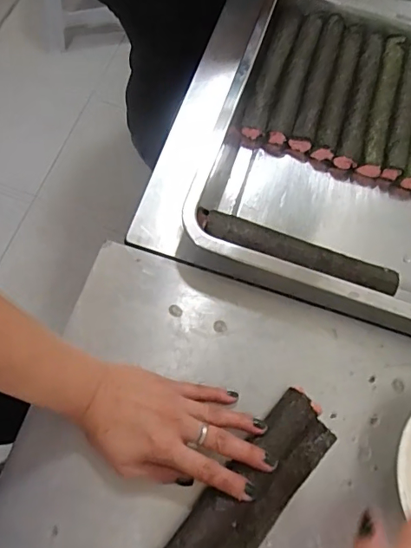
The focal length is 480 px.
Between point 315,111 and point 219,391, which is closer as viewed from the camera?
point 219,391

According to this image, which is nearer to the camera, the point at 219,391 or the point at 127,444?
the point at 127,444

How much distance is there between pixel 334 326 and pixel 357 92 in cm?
27.5

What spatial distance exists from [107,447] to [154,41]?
28.05 inches

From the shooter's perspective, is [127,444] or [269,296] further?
[269,296]

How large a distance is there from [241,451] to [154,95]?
804 mm

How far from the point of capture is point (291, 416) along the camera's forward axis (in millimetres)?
441

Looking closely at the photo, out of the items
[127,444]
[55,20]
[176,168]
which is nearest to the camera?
[127,444]

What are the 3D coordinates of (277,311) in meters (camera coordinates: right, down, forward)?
(0.071, 0.034, 0.491)

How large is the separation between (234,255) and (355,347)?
5.82 inches

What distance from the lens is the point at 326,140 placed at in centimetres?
52.7

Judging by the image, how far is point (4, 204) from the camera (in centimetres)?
132.3

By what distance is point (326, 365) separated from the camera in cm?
47.6

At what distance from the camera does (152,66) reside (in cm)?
91.9

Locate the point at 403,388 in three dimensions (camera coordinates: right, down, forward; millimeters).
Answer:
(188, 105, 480)

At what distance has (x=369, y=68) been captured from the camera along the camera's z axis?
55.3 cm

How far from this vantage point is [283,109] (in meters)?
0.520

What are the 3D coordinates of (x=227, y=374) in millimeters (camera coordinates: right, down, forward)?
(21, 89, 471)

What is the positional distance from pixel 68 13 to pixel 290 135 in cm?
116.8

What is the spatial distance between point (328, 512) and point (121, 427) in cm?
19.3

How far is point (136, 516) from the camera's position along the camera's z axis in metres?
0.438

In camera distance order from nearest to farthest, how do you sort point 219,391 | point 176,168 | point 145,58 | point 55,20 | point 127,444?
point 127,444, point 219,391, point 176,168, point 145,58, point 55,20

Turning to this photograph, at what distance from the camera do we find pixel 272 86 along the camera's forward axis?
53.8 centimetres
